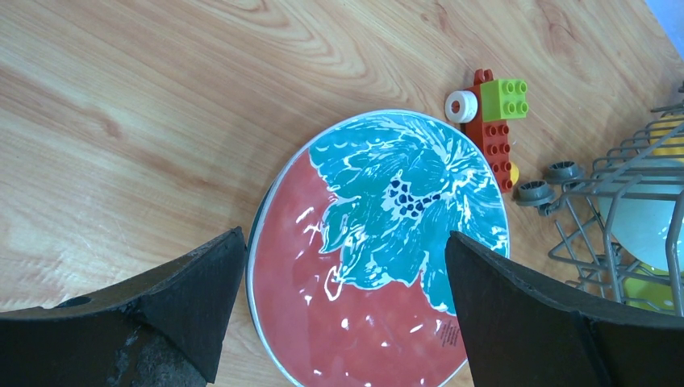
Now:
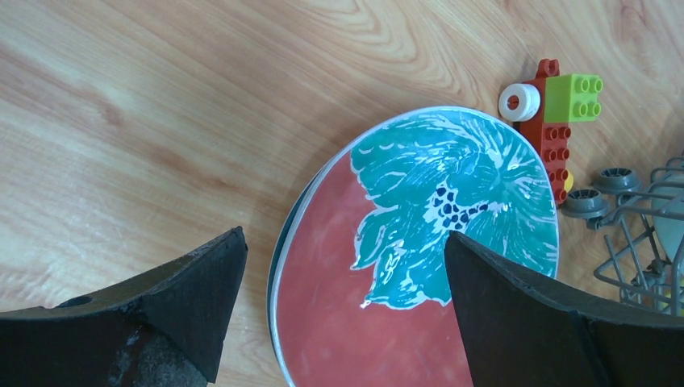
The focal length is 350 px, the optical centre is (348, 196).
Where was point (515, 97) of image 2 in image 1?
[457, 102]
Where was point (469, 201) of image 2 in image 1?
[423, 192]
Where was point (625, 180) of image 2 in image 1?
[570, 170]
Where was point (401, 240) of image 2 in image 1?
[363, 227]
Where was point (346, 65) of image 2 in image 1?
[305, 82]
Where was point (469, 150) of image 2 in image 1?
[416, 146]
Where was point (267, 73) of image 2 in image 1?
[238, 91]
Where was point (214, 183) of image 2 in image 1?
[197, 182]
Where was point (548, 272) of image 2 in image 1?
[502, 253]
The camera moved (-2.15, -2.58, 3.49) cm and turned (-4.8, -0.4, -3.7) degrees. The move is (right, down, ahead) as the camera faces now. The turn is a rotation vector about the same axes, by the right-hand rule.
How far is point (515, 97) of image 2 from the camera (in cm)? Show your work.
In image 1: (457, 102)
Lens distortion: small
With the camera's turn undone = (457, 102) rotated by (4.8, 0.4, 3.7) degrees = (470, 77)
Shift in x = 470 - 515 = -45 px
Pixels from centre = 470 - 348 = 122 px
Depth = (focal length × move right - pixels from centre × move ahead) / shift = (350 × (-2.15) - 122 × 3.49) / (-45) = (-752.5 - 425.78) / (-45) = -1178.28 / (-45) = 26.2 cm
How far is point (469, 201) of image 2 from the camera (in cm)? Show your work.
In image 1: (423, 192)
Lens distortion: small
With the camera's turn undone = (423, 192) rotated by (4.8, 0.4, 3.7) degrees = (427, 168)
Shift in x = 427 - 469 = -42 px
Pixels from centre = 427 - 348 = 79 px
Depth = (focal length × move right - pixels from centre × move ahead) / shift = (350 × (-2.15) - 79 × 3.49) / (-42) = (-752.5 - 275.71) / (-42) = -1028.21 / (-42) = 24.5 cm
